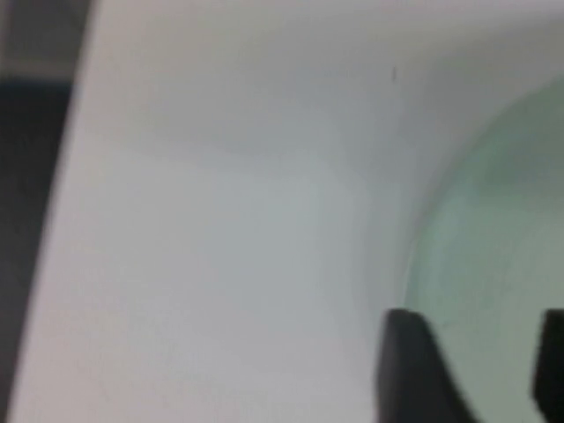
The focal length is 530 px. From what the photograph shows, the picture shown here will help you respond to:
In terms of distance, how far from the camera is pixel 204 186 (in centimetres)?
19.6

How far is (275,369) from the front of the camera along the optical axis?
187 millimetres

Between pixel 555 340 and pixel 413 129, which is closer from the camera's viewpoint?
pixel 555 340

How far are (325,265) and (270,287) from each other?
2.1 centimetres

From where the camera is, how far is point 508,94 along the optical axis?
0.197 meters

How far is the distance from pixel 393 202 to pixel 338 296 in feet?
0.130

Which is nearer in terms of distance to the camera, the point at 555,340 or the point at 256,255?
the point at 555,340

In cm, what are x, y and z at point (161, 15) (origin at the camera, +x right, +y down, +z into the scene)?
(-4.5, -7.8, 20.5)

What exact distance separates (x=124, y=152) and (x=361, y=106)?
90 millimetres

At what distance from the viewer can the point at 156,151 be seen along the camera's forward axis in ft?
0.649

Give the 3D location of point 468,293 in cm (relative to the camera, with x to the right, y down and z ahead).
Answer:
(6.7, 2.7, 19.0)

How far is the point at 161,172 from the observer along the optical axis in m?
0.197

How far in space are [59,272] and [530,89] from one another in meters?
0.184

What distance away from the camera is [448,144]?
0.195m

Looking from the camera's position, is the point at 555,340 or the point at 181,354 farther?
the point at 181,354

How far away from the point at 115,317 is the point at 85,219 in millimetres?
37

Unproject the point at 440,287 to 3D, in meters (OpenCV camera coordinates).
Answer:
(0.058, 0.025, 0.191)

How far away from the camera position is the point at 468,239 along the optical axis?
19.1 cm

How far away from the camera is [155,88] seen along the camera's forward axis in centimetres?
20.1

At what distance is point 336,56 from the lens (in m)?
0.202

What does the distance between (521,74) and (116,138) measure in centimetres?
15.2
